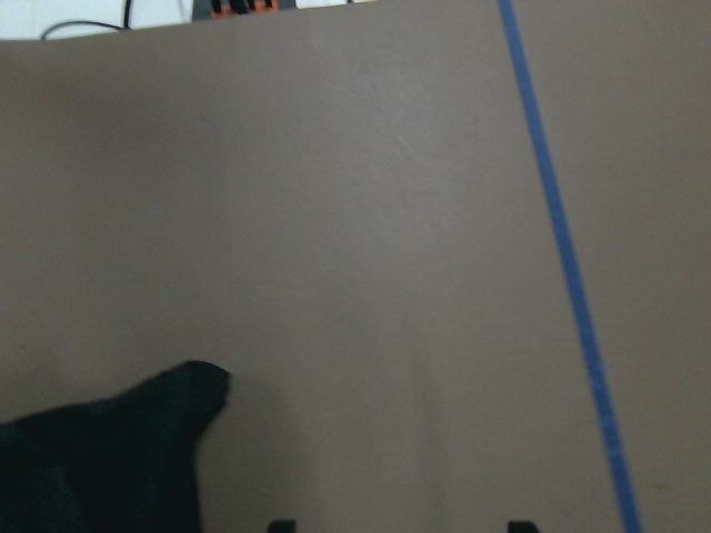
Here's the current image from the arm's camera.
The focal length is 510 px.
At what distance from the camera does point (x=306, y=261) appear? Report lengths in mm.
around 318mm
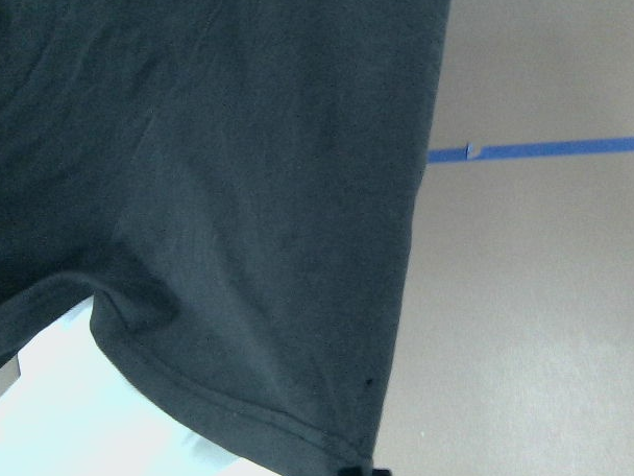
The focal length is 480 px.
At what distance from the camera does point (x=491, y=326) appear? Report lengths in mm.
around 349mm
